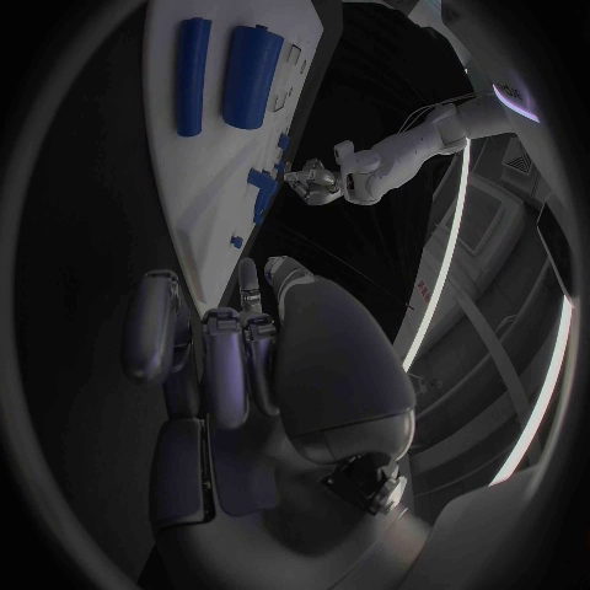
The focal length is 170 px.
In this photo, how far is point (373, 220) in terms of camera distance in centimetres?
85.1

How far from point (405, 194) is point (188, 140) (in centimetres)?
121.3

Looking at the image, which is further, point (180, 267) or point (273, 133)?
point (273, 133)

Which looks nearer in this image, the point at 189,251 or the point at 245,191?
the point at 189,251

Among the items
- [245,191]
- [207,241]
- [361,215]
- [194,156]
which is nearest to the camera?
[194,156]

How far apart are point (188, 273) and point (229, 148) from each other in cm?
10.2

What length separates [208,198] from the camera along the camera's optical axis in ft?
0.380

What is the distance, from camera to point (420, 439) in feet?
5.166

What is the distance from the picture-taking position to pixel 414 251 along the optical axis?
1.015 meters

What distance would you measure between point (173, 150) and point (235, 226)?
13.6 centimetres

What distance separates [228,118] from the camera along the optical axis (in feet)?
0.289

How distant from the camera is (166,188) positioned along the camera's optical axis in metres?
0.078

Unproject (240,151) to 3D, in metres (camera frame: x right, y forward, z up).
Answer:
(-0.053, 0.150, 0.123)

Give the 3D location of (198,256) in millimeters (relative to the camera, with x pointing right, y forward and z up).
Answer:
(-76, 125, 25)

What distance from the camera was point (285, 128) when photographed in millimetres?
260

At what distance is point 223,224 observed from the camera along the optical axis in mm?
156

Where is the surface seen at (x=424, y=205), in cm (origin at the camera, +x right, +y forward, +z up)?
(102.1, 94.3, 53.8)

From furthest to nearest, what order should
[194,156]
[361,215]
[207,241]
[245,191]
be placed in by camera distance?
[361,215] → [245,191] → [207,241] → [194,156]

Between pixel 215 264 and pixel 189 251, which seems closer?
pixel 189 251

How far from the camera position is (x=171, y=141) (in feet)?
0.211

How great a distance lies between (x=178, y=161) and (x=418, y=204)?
138.2 centimetres

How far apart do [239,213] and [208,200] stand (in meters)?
0.085

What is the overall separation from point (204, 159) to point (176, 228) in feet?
0.157
